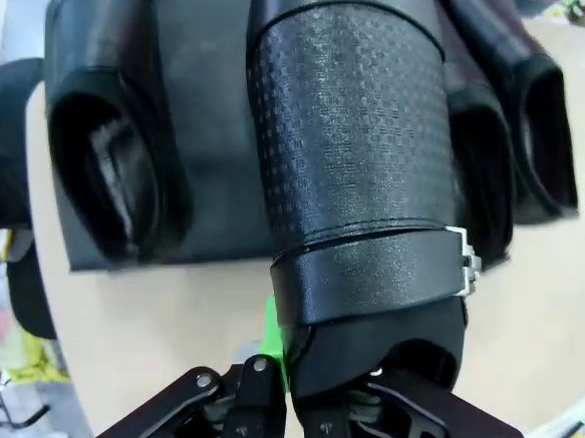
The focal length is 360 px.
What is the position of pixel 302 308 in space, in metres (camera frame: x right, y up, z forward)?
(0.003, -0.025, 0.100)

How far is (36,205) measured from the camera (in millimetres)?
343

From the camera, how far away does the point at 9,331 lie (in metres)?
1.03

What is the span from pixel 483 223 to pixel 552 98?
10.7 cm

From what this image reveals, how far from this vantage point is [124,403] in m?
0.35

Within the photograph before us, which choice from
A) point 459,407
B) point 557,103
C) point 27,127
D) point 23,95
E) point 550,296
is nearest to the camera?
point 459,407

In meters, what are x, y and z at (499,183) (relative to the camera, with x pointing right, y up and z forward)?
(0.134, 0.023, 0.210)

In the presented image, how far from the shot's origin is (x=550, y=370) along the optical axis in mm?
392

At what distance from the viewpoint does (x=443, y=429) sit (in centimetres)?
7.4

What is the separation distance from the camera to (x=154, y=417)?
8.5 centimetres

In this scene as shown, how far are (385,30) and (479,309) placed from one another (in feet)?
1.24

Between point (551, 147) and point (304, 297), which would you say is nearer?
point (304, 297)

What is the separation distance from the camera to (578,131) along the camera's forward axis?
0.40 m

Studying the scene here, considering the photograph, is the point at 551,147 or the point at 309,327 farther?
the point at 551,147

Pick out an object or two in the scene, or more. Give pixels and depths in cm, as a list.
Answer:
- stand [214,151]: 27.8 cm
- held shoe [353,172]: 9.8 cm

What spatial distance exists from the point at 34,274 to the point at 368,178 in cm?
103.8

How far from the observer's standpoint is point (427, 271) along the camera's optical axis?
9.6cm

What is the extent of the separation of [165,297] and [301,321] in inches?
11.53
